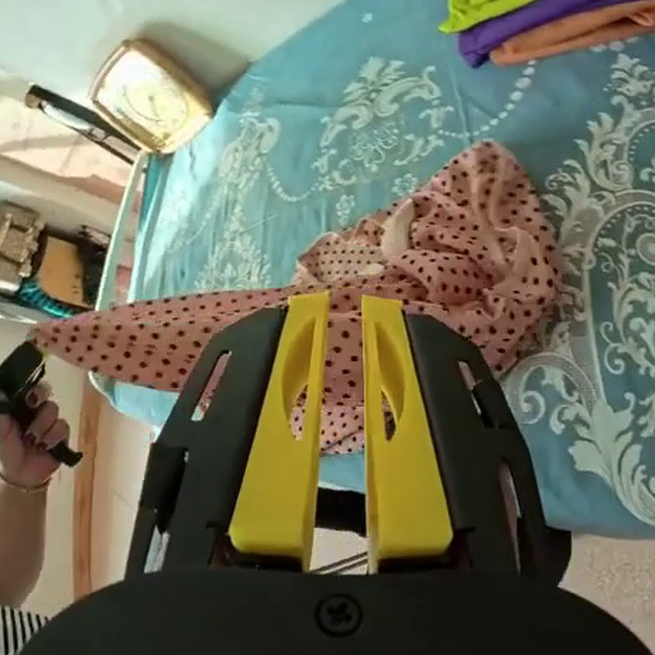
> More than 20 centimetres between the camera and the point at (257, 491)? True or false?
False
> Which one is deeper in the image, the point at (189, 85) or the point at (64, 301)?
The point at (64, 301)
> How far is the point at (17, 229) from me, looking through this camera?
192.7 centimetres
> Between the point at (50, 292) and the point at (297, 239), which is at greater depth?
The point at (50, 292)
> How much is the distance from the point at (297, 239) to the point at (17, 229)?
227.4 centimetres
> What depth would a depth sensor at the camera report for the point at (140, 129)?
117.2 centimetres
